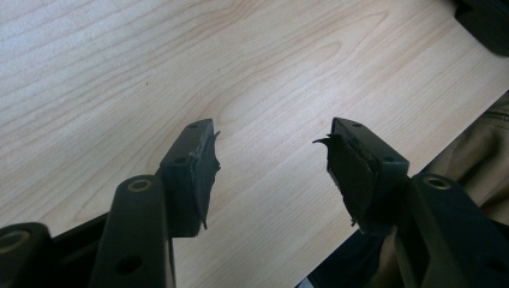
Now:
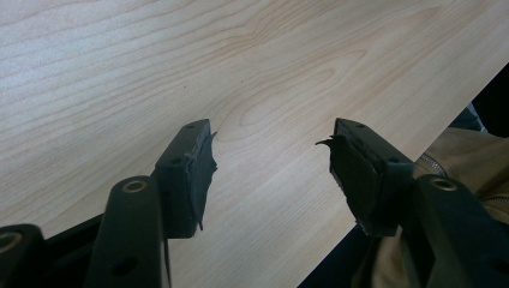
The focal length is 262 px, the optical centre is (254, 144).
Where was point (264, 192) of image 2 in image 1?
[250, 197]
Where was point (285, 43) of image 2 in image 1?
[274, 14]
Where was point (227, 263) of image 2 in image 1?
[209, 272]
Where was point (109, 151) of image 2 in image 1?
[66, 165]
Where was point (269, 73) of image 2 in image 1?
[254, 56]
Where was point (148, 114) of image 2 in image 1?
[106, 120]
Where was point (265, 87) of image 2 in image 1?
[249, 73]
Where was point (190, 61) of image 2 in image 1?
[151, 51]
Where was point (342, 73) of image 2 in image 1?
[353, 46]
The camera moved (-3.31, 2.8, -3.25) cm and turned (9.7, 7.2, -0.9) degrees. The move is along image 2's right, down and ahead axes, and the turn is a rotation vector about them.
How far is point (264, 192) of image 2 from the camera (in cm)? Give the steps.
Same point in image 1: (250, 197)
Lens distortion: small
Corrected for the turn = (250, 197) rotated by (-9.7, -7.2, 0.9) degrees = (214, 246)
Shift in y = 246 - 192 = 54 px
Pixels from centre = 246 - 144 = 102 px
Depth = (focal length * move down - pixels from centre * move ahead) / shift = (262 * 2.8 - 102 * (-3.25)) / 54 = (733.6 - (-331.5)) / 54 = 1065.1 / 54 = 19.7 cm
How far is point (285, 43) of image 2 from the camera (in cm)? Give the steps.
Same point in image 1: (274, 14)
Lens distortion: small
Corrected for the turn = (274, 14) rotated by (-9.7, -7.2, 0.9) degrees = (242, 66)
Shift in x = 242 - 285 = -43 px
Pixels from centre = 242 - 254 = -12 px
Depth = (focal length * move right - pixels from centre * move ahead) / shift = (262 * (-3.31) - (-12) * (-3.25)) / (-43) = (-867.22 - 39) / (-43) = -906.22 / (-43) = 21.1 cm
